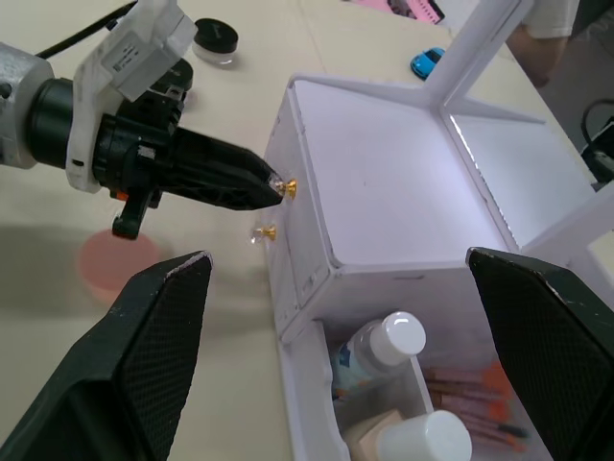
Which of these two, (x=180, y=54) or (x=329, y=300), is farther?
(x=329, y=300)

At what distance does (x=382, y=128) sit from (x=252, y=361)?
0.192m

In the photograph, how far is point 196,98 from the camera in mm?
399

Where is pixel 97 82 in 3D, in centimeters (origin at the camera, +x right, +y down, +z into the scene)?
(-9.5, -6.4, 16.7)

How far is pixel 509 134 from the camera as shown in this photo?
12.66 inches

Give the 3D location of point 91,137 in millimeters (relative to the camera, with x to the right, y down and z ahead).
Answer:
(-107, -43, 183)

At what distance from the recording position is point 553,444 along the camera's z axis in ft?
0.226

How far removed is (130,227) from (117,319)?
143 mm

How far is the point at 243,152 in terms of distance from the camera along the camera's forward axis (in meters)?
0.228

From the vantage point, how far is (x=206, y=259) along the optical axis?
0.332 feet

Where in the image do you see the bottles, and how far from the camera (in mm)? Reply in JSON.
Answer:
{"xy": [389, 341], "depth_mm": 189}

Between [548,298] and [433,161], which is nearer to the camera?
[548,298]

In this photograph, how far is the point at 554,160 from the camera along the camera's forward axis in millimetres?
313

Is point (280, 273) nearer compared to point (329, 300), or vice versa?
point (329, 300)

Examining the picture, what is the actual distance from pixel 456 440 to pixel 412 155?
17.7 cm

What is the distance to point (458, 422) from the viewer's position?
0.164 meters

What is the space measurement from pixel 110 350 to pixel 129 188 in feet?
0.532

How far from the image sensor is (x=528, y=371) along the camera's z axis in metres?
0.076
